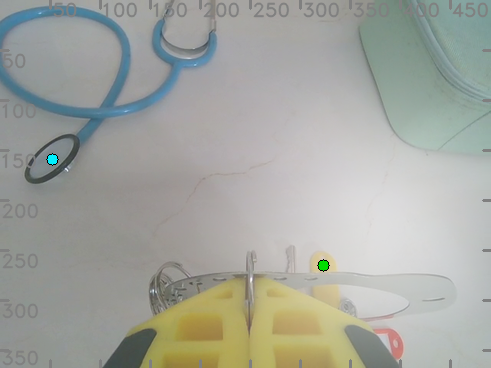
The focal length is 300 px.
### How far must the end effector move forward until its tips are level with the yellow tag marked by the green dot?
Approx. 0.12 m

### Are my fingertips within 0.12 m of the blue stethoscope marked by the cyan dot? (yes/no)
No

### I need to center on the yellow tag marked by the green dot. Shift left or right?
Right

